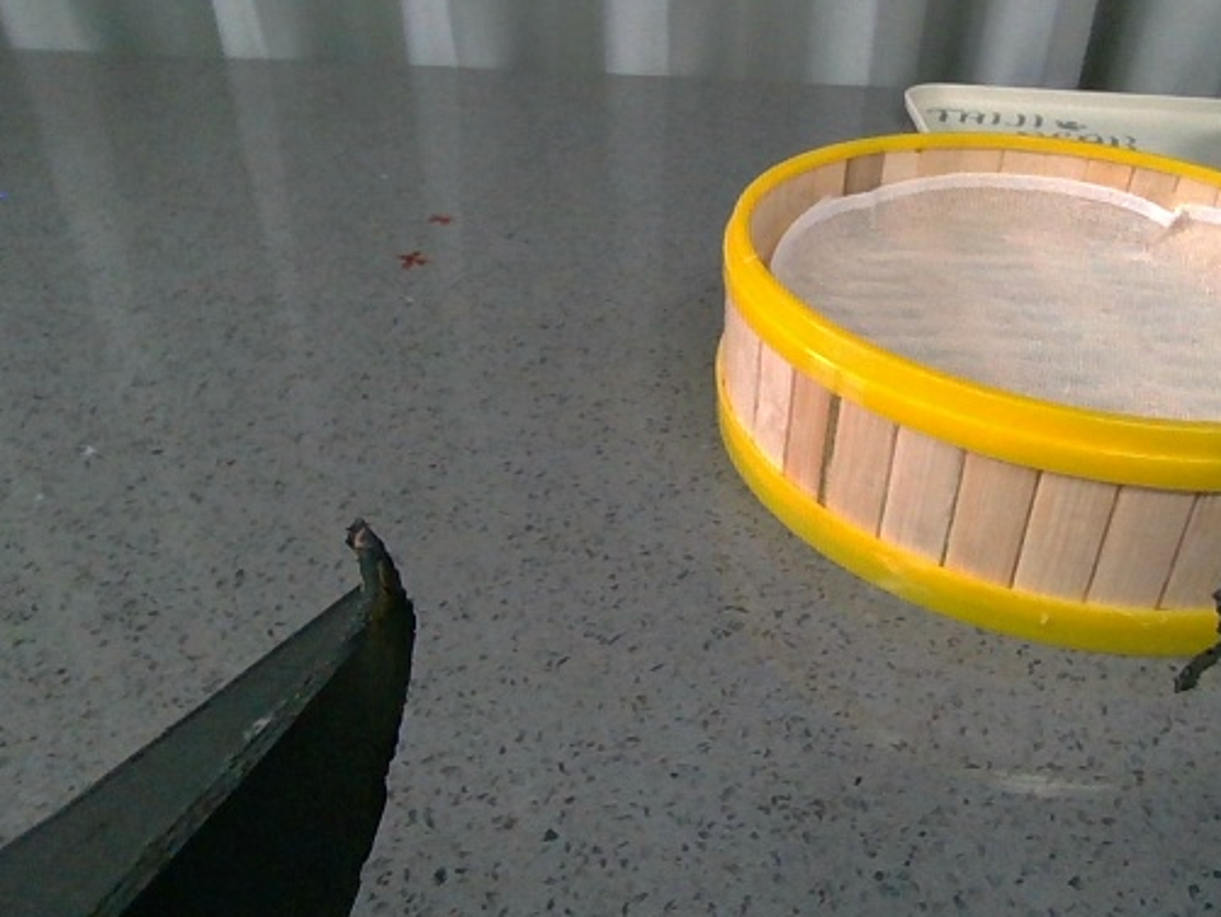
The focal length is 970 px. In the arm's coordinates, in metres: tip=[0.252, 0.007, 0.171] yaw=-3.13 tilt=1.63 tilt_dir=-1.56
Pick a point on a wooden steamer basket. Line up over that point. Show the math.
Wooden steamer basket: pixel (1032, 519)
Spot straight below the gripper: below the picture
Gap right in the picture ~ 0.065 m
Gap up in the picture ~ 0.106 m
Picture right, in the arm's axes = (cos(yaw), sin(yaw)) = (cos(-3.13), sin(-3.13)) = (-1.000, -0.012)
Picture up, in the arm's axes = (-sin(yaw), cos(yaw)) = (0.012, -1.000)
Move = gap right * picture right + gap up * picture up = 0.065 * (-1.000, -0.012) + 0.106 * (0.012, -1.000) = (-0.064, -0.107) m
Target = tip + move = (0.252, 0.007) + (-0.064, -0.107) = (0.188, -0.100) m
Distance to move = sqrt((-0.064)**2 + (-0.107)**2) = 0.125 m
Already lined up (within 0.02 m)? 0.125 >= 0.02, so no
